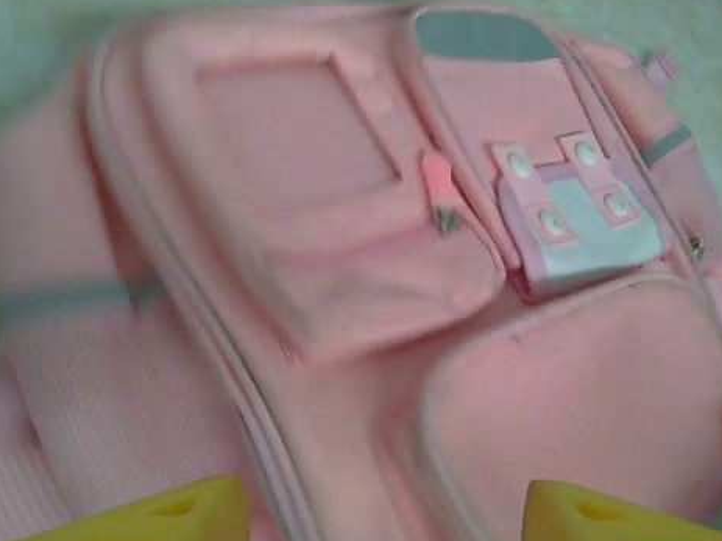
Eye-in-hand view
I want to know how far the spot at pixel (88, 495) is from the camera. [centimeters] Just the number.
19.3
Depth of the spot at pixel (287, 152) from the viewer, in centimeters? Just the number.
25.9
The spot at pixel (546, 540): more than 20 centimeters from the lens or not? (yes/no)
No
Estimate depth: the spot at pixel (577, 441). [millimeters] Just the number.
250
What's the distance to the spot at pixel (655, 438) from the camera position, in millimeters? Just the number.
271
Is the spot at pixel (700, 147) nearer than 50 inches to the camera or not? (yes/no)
Yes
